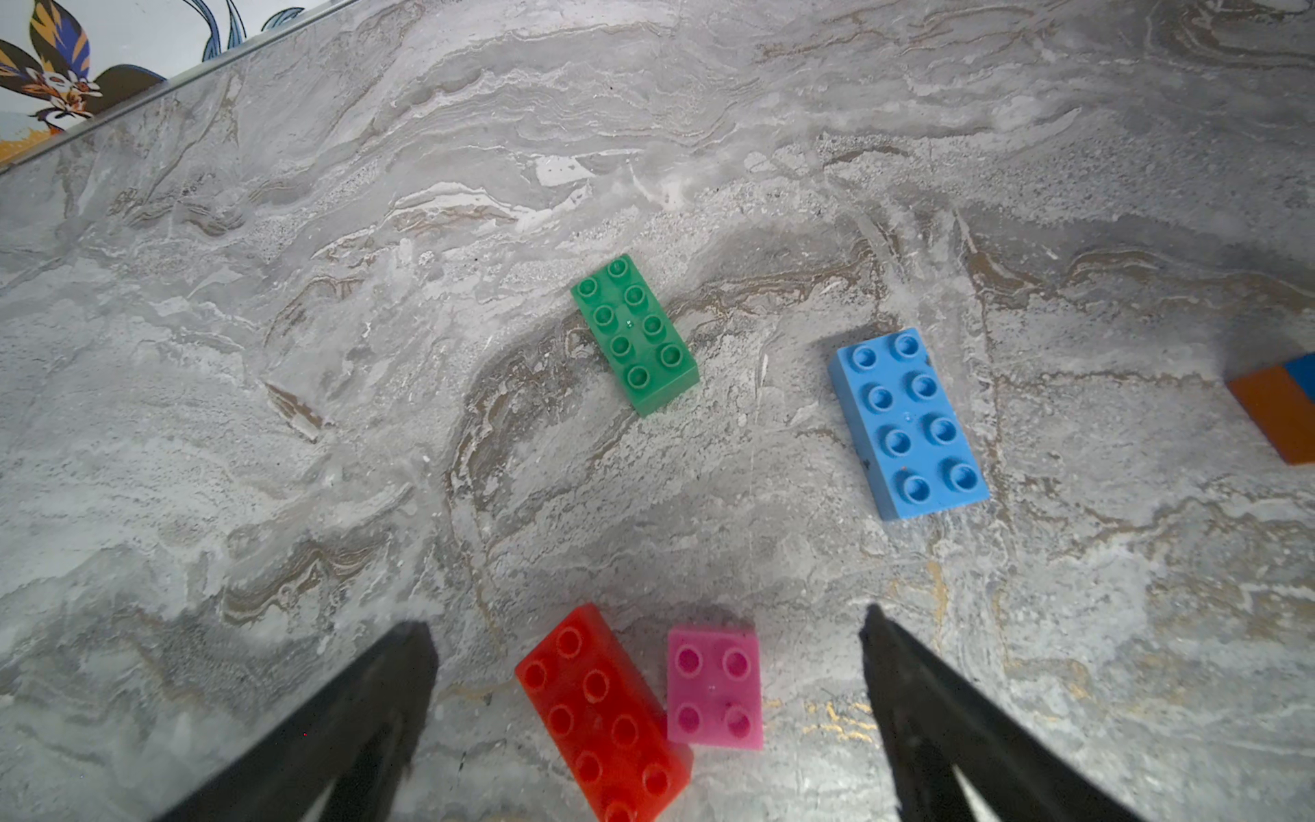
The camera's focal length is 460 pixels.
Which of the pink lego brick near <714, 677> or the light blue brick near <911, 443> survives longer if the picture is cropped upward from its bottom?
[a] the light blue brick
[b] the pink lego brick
a
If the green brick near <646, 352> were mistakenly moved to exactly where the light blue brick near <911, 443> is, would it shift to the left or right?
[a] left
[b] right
b
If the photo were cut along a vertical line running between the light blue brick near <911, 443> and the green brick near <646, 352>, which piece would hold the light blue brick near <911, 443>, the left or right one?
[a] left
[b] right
b
